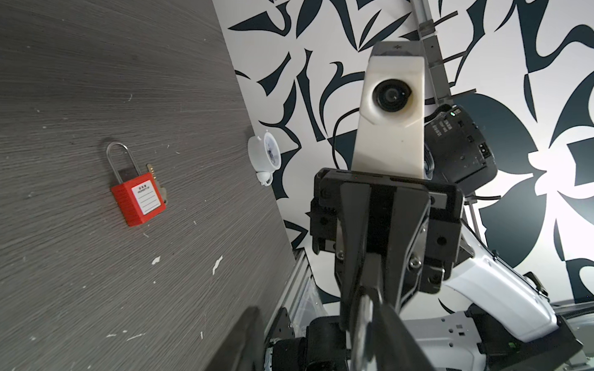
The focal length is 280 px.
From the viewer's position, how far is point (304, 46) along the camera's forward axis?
2.177 feet

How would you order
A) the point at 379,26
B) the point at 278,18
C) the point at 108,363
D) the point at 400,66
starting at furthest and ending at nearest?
the point at 278,18 > the point at 379,26 > the point at 108,363 > the point at 400,66

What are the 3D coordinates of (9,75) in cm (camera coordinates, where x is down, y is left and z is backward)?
(-8.8, 24.2, -24.8)

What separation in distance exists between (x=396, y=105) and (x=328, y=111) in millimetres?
555

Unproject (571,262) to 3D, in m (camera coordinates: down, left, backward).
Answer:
(0.169, -0.650, -0.622)

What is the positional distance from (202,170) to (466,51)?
59.6cm

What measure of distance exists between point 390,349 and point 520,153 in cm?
72.7

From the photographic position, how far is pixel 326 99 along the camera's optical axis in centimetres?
68.0

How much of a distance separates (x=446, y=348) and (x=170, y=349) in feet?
1.156

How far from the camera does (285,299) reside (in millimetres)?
627

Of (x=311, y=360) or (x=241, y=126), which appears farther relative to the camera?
(x=241, y=126)

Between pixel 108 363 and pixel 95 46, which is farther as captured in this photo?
pixel 95 46

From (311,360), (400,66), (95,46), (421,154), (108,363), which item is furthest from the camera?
(311,360)

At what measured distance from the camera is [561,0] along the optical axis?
507mm

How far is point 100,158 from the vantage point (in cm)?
30.6

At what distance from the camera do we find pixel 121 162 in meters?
0.329

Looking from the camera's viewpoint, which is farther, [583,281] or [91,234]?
[583,281]

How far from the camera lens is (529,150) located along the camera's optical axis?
0.588 metres

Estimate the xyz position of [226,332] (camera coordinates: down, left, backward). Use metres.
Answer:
(0.199, 0.100, -0.429)

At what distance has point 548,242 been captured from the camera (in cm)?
62.5

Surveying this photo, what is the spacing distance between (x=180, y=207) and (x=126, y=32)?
0.754 feet

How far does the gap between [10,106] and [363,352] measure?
321 millimetres

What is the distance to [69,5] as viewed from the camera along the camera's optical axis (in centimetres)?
30.7
